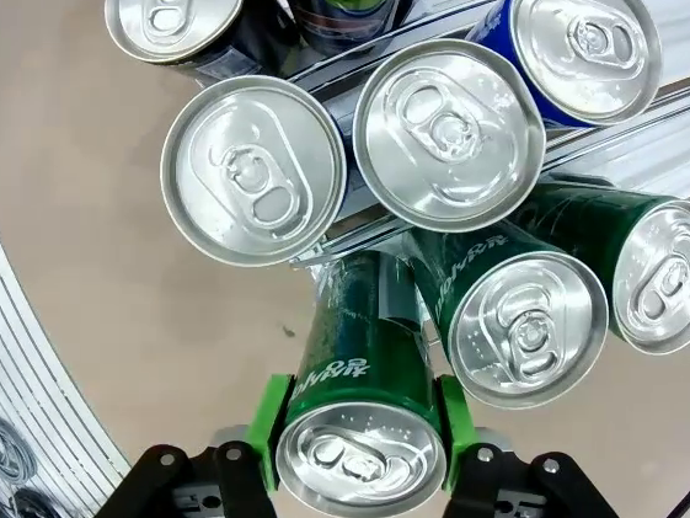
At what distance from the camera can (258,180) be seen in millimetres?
114

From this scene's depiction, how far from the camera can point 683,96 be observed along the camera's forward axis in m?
0.22

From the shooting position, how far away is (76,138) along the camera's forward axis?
10.02 inches

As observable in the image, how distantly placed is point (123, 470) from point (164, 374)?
1.045 ft

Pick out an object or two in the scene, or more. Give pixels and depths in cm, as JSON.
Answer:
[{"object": "green can", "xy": [357, 375], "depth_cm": 11.2}, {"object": "dispenser", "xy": [688, 155], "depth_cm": 22.9}]

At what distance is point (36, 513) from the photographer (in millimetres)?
506

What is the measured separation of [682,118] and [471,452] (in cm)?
27.1

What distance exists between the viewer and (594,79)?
10.4 cm

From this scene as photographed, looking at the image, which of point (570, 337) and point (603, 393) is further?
point (603, 393)

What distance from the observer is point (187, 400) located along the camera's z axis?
296 mm

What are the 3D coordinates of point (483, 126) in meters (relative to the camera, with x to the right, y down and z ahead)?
(0.036, -0.035, 0.108)

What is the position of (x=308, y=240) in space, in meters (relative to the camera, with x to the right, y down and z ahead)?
(-0.010, -0.005, 0.118)

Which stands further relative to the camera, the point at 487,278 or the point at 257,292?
the point at 257,292

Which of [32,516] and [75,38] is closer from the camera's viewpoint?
[75,38]

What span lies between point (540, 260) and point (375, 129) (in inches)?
2.28

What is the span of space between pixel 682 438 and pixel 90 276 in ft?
1.65

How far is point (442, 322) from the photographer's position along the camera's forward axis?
0.439ft

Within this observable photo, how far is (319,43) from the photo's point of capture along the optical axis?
0.20 m
